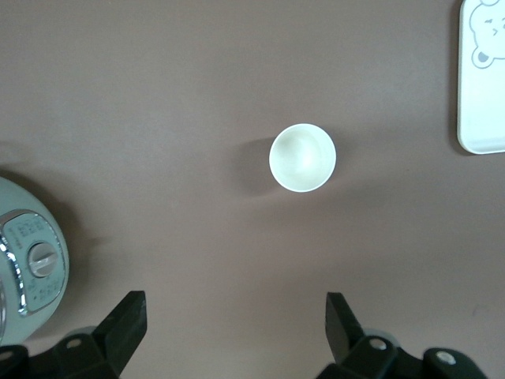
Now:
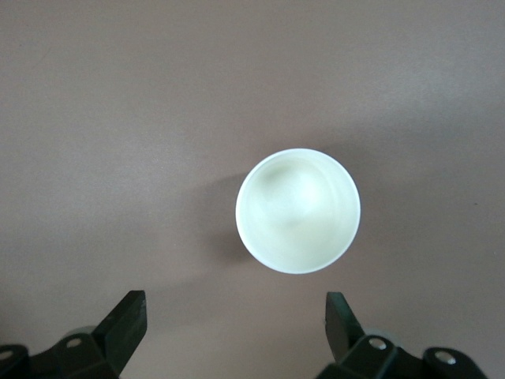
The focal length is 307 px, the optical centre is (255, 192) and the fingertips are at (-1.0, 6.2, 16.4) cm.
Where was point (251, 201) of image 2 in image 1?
[275, 156]
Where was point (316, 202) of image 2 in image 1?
[311, 161]
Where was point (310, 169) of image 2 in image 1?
[310, 138]
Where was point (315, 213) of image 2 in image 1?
[309, 166]
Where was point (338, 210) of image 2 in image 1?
[323, 164]
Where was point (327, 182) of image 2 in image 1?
[319, 147]
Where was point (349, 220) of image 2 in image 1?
[328, 169]
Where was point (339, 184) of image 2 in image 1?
[326, 148]
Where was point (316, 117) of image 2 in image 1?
[316, 107]
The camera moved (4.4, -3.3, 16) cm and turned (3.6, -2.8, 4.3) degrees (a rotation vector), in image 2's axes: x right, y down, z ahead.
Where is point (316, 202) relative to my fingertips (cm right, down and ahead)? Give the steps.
In image 1: (311, 161)
Lens distortion: small
Without the rotation = (311, 161) rotated by (-3.6, 2.8, -4.3) degrees = (325, 175)
Shift in y = 175 - 202 = -27 px
Pixels from centre = 175 - 192 = -17 px
Depth = (focal length * move down - pixels from centre * move ahead) / shift = (307 * (-3.3) - (-17) * 16) / (-27) = (-1013.1 - (-272)) / (-27) = -741.1 / (-27) = 27.4 cm
Right of the camera = (x - centre x) * depth / focal length = (316 - 255) * 27.4 / 307 = 5.4 cm
Down from the camera = (y - centre y) * depth / focal length = (202 - 192) * 27.4 / 307 = 0.9 cm
Offset = (right, down, depth) - fingertips = (5.4, 0.9, 27.4) - (-1.0, 6.2, 16.4) = (6.4, -5.3, 11.0) cm
Would the fingertips close on that exact spot? no
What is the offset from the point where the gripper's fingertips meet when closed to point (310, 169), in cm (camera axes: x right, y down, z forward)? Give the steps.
In image 1: (310, 138)
Lens distortion: small
Without the rotation = (310, 138) rotated by (-3.6, 2.8, -4.3) degrees = (322, 153)
Shift in y = 153 - 169 = -16 px
Pixels from centre = 153 - 192 = -39 px
Depth = (focal length * move down - pixels from centre * move ahead) / shift = (307 * (-3.3) - (-39) * 16) / (-16) = (-1013.1 - (-624)) / (-16) = -389.1 / (-16) = 24.3 cm
Right of the camera = (x - centre x) * depth / focal length = (310 - 255) * 24.3 / 307 = 4.4 cm
Down from the camera = (y - centre y) * depth / focal length = (169 - 192) * 24.3 / 307 = -1.8 cm
Offset = (right, down, depth) - fingertips = (4.4, -1.8, 24.3) - (-1.0, 6.2, 16.4) = (5.4, -8.0, 7.9) cm
Would the fingertips close on that exact spot? no
